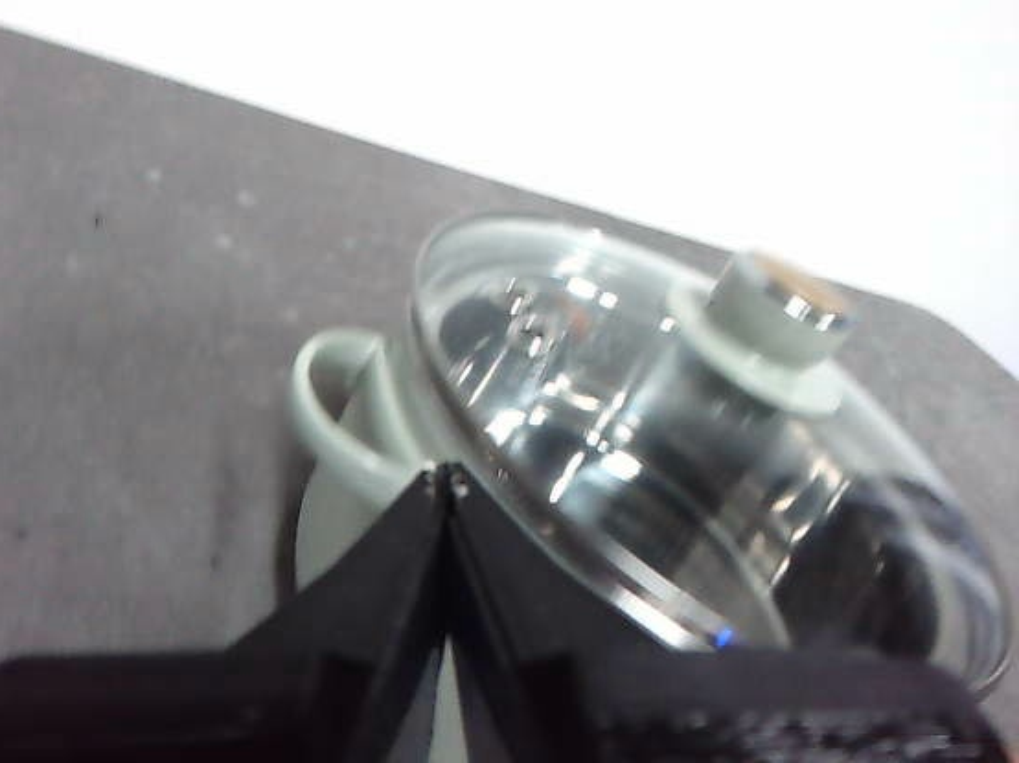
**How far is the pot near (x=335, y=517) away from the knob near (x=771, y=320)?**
about 16.2cm

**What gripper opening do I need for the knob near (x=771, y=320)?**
about 4.3cm

